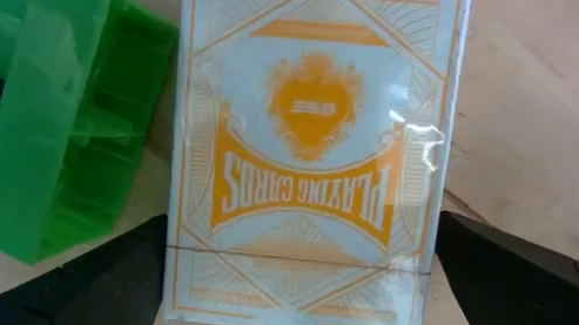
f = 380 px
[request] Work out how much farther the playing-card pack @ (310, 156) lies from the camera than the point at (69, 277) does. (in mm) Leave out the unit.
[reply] 22
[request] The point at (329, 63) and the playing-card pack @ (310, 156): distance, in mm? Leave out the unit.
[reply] 21
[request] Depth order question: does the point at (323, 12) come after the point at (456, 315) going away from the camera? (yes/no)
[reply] No
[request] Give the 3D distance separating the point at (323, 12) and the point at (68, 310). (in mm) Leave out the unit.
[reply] 76
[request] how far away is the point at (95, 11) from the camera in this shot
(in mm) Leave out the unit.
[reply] 75
